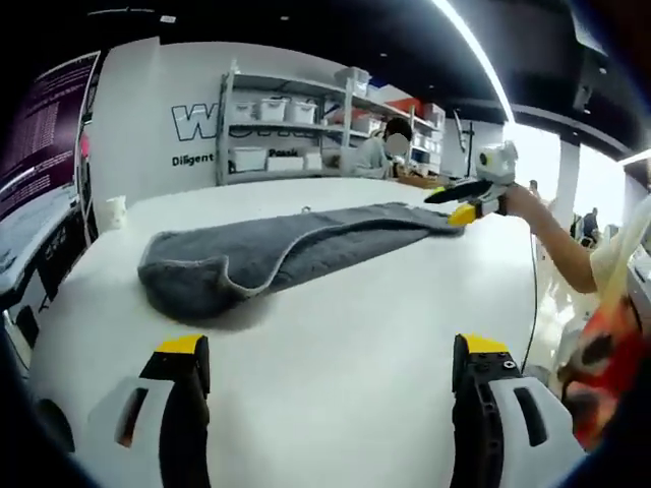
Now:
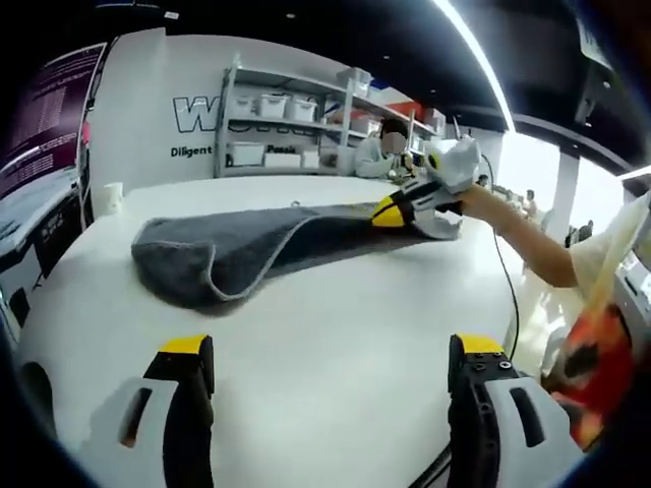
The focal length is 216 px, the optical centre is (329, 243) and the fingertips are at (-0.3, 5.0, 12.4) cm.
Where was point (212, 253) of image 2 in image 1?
[225, 267]
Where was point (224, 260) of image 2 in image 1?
[239, 277]
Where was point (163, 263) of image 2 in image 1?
[173, 282]
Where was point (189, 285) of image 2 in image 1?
[201, 302]
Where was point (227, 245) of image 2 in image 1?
[238, 259]
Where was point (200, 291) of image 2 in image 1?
[213, 308]
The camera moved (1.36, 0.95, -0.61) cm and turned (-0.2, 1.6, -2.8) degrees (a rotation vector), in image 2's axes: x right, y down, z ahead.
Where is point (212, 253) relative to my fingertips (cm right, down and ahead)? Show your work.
In image 1: (225, 267)
Lens distortion: too large to triangulate
Depth ~ 20.5 cm
Right of the camera ~ -12.3 cm
Down from the camera ~ 1.1 cm
From the fingertips = (right, down, depth) - fingertips = (-12.3, 1.1, 20.5) - (-0.3, 5.0, 12.4) = (-12.0, -3.9, 8.1) cm
Is that point where the fingertips would close? no
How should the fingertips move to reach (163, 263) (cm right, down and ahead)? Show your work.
In image 1: (173, 282)
Lens distortion: too large to triangulate
Depth ~ 19.7 cm
Right of the camera ~ -19.4 cm
Down from the camera ~ 2.4 cm
From the fingertips = (right, down, depth) - fingertips = (-19.4, 2.4, 19.7) - (-0.3, 5.0, 12.4) = (-19.1, -2.6, 7.3) cm
Is that point where the fingertips would close? no
